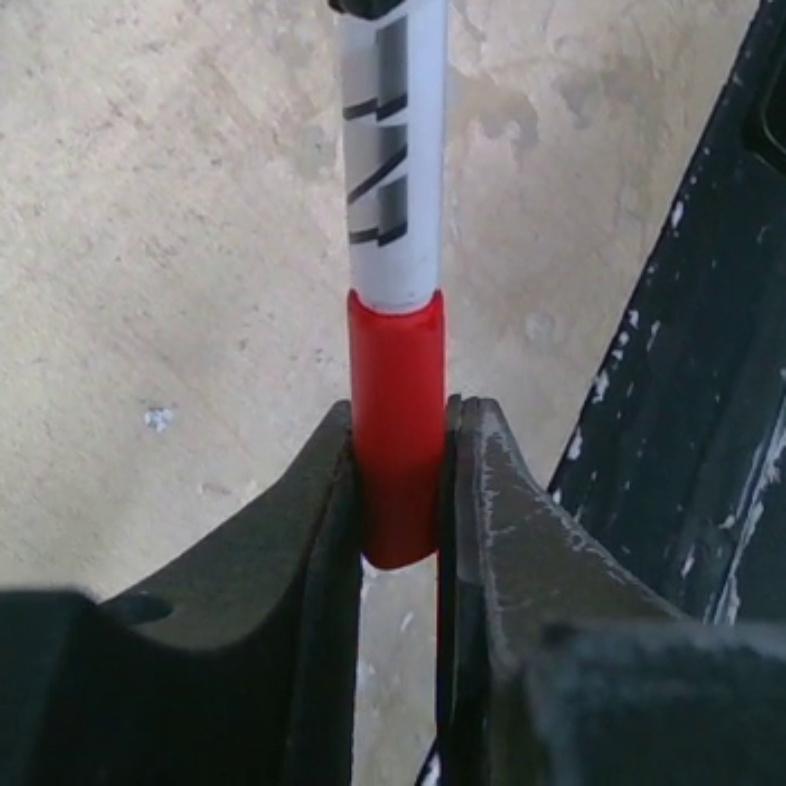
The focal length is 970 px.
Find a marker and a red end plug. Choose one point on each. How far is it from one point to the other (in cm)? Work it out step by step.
Marker: at (390, 48), depth: about 8.7 cm
Red end plug: at (397, 343), depth: about 10.7 cm
Gap across the image: about 2.9 cm
Depth gap = 10.7 - 8.7 = 2.0 cm
Distance = sqrt(gap across the image^2 + depth gap^2) = sqrt(2.9^2 + 2.0^2) = 3.5 cm
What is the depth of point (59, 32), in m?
0.23
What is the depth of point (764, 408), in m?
0.30
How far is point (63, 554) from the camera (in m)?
0.20
